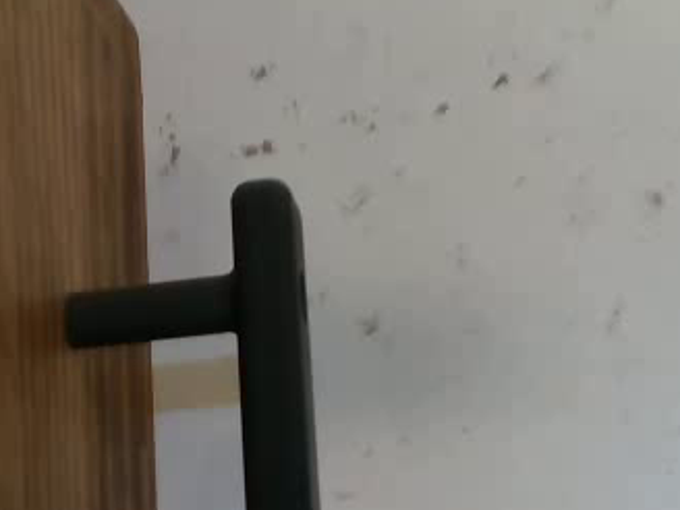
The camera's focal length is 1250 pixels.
The estimated depth of pixel column 175, row 330 from the camera is 0.29m.
In terms of distance to the camera, between pixel column 106, row 353 and pixel column 529, row 52 the larger belongs to pixel column 529, row 52.
Pixel column 73, row 448 is at a depth of 0.28m.
The distance between the lens and pixel column 423, row 287 is 0.35m.
Relative to the camera, pixel column 218, row 477 sits at a depth of 0.34m.
From the viewpoint of this photo, pixel column 386, row 146 is 0.36m away.
